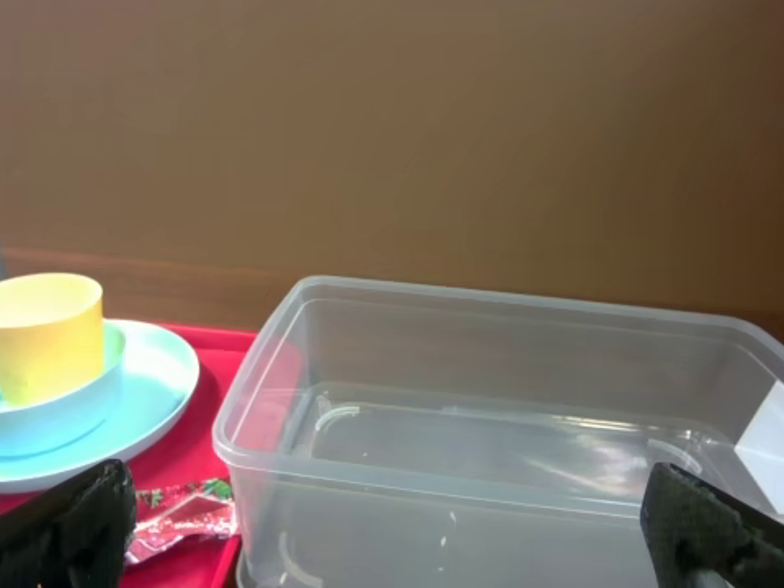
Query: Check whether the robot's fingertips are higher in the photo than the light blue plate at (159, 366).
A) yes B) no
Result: B) no
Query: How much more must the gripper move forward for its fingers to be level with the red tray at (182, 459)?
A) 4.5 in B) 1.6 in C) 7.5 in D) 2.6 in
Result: C) 7.5 in
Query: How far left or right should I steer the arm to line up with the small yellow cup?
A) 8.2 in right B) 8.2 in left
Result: B) 8.2 in left
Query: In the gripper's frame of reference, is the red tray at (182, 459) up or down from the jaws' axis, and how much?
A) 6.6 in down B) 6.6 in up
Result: A) 6.6 in down
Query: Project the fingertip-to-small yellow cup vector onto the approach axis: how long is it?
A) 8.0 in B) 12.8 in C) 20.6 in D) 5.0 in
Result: A) 8.0 in
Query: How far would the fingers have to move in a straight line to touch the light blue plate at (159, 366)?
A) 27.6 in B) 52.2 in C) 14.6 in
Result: C) 14.6 in
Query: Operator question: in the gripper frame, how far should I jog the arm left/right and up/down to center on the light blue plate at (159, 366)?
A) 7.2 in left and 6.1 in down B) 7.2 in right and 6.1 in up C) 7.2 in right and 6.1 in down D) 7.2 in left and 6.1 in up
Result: A) 7.2 in left and 6.1 in down
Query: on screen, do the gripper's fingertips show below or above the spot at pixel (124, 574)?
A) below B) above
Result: B) above
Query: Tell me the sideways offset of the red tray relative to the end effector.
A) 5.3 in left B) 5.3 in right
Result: A) 5.3 in left
